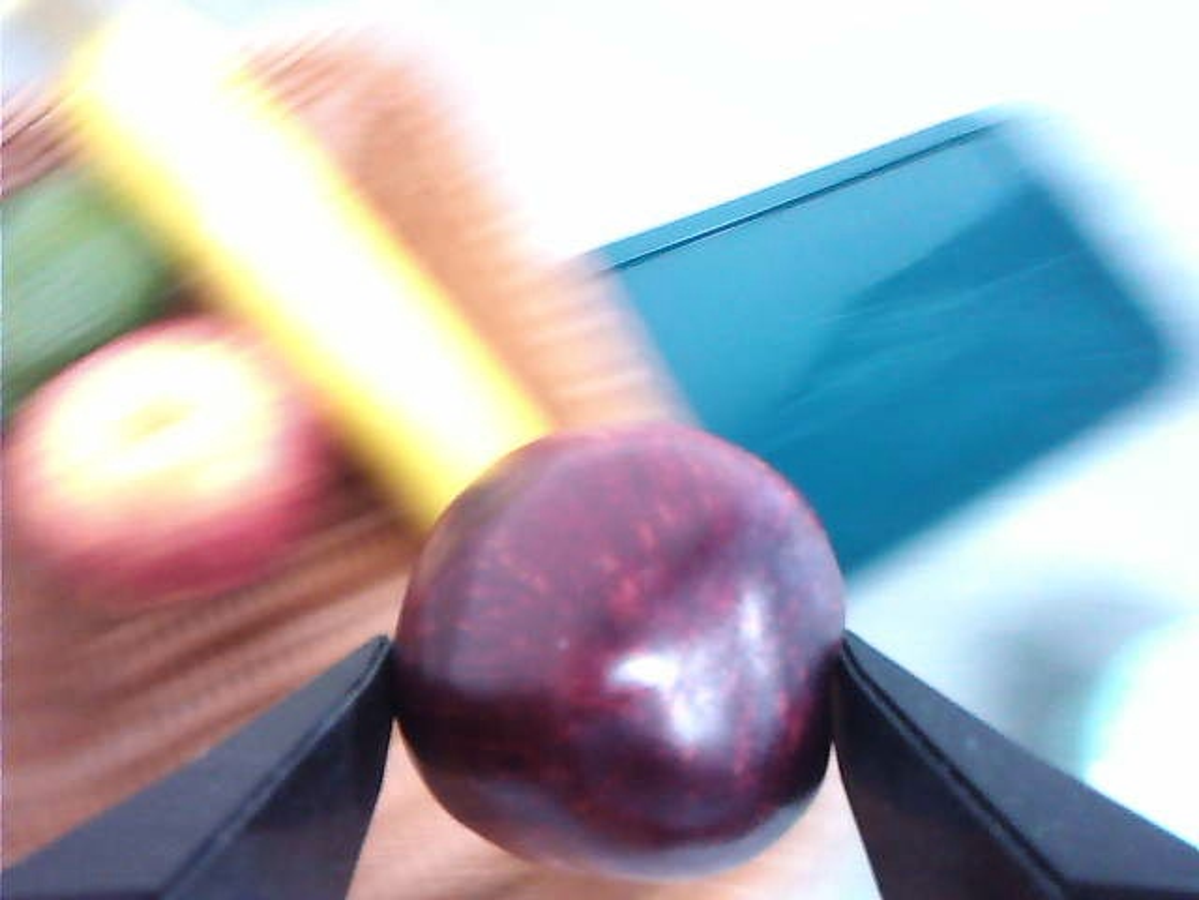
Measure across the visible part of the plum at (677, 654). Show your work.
Actual span ~ 5.4 cm
Opposite edges: (400, 623), (830, 671)
Span in pixels = sqrt((830 - 400)**2 + (671 - 623)**2) = 433 px
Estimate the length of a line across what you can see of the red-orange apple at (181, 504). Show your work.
Actual span ~ 6.5 cm
Opposite edges: (92, 355), (231, 587)
Span in pixels = sqrt((231 - 92)**2 + (587 - 355)**2) = 270 px
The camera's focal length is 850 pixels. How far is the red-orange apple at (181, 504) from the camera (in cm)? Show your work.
Distance = focal length * actual span / span in pixels = 850 * 6.5 / 270 = 20.5 cm
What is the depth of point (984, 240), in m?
0.375
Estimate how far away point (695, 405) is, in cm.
31.6
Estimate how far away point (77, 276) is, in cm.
22.5
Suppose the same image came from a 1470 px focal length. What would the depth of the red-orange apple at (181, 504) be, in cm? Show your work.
Distance = focal length * actual span / span in pixels = 1470 * 6.5 / 270 = 35.4 cm
